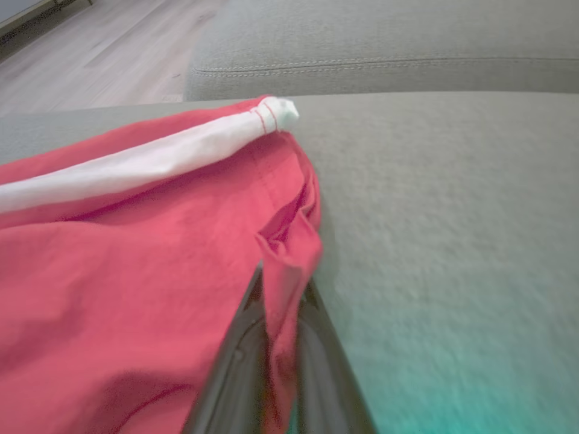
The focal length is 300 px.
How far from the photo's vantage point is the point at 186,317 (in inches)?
3.34

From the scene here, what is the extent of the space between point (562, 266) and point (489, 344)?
4.0cm

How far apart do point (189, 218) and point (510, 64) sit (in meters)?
0.340

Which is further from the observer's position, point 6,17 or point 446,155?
point 6,17

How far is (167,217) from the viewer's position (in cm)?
11.3

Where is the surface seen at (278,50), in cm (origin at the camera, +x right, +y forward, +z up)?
(-1.2, 34.1, 18.3)

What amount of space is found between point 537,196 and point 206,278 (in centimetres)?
12.7

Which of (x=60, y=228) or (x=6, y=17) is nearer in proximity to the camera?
(x=60, y=228)

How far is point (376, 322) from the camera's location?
0.283ft

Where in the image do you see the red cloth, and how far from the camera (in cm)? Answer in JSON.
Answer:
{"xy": [72, 270], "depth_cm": 9.3}

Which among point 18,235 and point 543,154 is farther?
point 543,154

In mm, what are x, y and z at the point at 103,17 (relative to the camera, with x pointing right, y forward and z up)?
(-1201, 1923, 1290)

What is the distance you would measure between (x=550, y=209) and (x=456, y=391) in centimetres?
8.1

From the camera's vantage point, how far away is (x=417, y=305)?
8.9 centimetres

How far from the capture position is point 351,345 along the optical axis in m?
0.082

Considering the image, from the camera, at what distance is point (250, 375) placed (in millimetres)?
60

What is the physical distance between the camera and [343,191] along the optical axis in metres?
0.127

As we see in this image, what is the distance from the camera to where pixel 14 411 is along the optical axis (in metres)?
0.064
